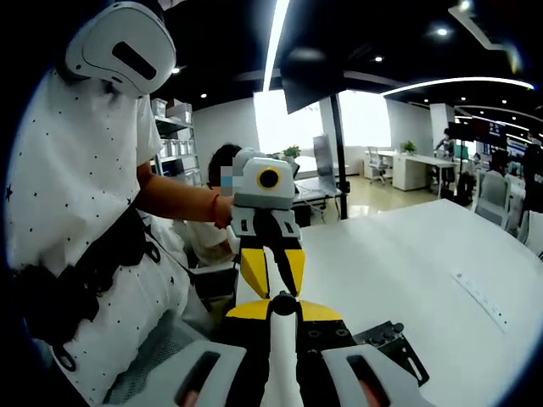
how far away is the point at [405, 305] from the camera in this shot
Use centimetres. 29.3 cm
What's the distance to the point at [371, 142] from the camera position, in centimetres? 416.8 cm
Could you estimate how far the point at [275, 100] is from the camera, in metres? 3.691 m
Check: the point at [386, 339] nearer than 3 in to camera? No
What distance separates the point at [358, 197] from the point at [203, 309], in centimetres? 326.9 cm
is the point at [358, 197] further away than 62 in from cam Yes
